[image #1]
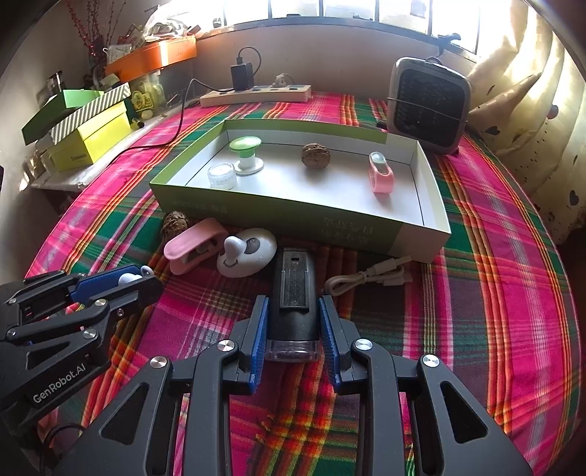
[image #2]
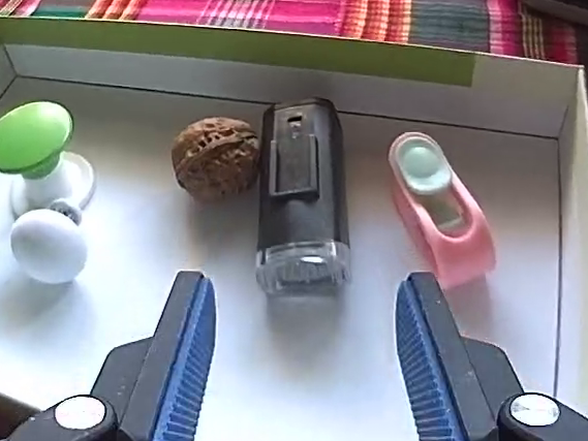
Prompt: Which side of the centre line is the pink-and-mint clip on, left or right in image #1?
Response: left

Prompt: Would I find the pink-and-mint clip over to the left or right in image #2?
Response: right

